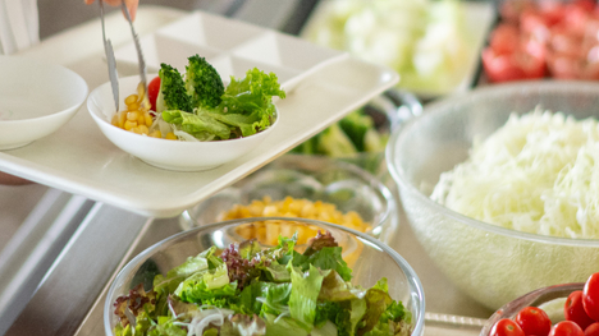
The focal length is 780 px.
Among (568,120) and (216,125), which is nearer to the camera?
(216,125)

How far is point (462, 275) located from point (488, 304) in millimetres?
55

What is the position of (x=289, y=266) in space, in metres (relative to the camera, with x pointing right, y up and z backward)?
(-0.01, -0.10, -0.81)

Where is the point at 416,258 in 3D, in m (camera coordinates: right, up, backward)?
(0.17, -0.14, -1.17)

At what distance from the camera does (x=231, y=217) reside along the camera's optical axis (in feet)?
3.75

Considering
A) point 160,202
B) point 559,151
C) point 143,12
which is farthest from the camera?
point 143,12

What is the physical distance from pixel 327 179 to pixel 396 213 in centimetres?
17

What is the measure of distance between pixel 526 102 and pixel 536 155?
237mm

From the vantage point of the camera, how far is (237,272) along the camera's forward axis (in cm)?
81

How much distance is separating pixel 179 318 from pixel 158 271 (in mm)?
142

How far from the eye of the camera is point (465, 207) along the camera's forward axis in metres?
1.06

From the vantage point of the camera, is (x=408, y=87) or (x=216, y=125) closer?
(x=216, y=125)

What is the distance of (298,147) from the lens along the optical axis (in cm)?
143

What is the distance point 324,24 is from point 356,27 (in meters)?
0.10

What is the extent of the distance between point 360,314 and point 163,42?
0.57m

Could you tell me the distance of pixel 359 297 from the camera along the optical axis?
803mm

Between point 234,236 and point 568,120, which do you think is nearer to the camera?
point 234,236

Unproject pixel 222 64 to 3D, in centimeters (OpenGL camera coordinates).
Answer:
(-11, 15, -111)

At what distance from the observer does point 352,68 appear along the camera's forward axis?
43.3 inches

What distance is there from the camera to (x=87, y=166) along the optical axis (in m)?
0.85

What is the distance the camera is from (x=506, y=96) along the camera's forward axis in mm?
1315

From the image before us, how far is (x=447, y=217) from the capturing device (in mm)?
974

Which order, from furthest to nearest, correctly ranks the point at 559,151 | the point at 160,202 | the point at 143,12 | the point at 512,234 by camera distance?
the point at 143,12, the point at 559,151, the point at 512,234, the point at 160,202
